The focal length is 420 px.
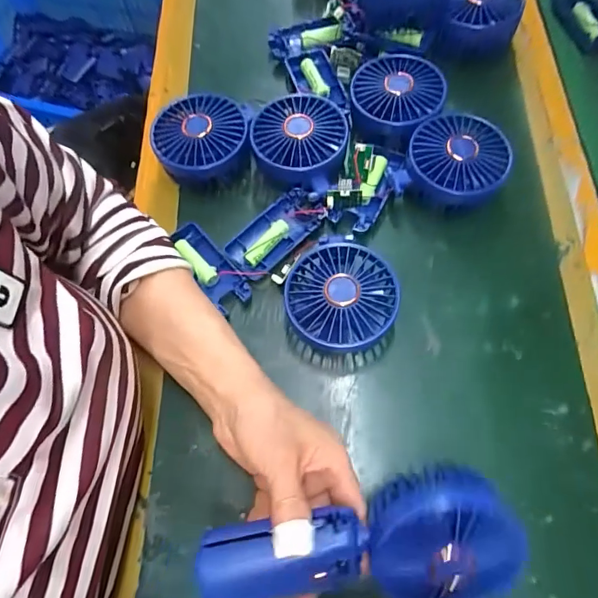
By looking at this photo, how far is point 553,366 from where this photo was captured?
0.321m

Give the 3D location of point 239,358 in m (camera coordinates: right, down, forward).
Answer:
(-0.039, 0.040, 0.280)

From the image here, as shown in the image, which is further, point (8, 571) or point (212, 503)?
point (212, 503)

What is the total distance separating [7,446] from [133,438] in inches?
3.95

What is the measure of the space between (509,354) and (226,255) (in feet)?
0.810

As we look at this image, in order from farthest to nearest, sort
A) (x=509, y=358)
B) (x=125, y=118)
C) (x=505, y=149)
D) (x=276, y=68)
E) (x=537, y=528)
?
(x=125, y=118)
(x=276, y=68)
(x=505, y=149)
(x=509, y=358)
(x=537, y=528)

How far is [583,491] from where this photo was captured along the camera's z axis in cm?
28.5

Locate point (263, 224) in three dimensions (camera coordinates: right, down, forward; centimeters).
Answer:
(-3.1, -6.6, 38.5)

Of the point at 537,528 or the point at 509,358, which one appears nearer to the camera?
the point at 537,528

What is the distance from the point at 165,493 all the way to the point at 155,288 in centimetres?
15.1

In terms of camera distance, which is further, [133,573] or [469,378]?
[469,378]

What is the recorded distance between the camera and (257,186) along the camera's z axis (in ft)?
1.380

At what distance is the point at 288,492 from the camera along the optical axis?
0.229 m

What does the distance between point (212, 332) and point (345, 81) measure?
323 mm

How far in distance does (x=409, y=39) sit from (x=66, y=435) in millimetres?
460

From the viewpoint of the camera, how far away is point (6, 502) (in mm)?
176

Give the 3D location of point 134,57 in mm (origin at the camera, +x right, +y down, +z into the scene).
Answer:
(-458, -670, 1250)

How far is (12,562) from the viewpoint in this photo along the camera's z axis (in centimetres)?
17.3

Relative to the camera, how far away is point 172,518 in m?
0.297

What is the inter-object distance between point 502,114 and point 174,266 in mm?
349

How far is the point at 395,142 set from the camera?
40.4 cm

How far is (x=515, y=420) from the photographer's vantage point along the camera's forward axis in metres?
0.310

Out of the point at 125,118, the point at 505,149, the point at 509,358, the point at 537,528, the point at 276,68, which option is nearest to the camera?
the point at 537,528
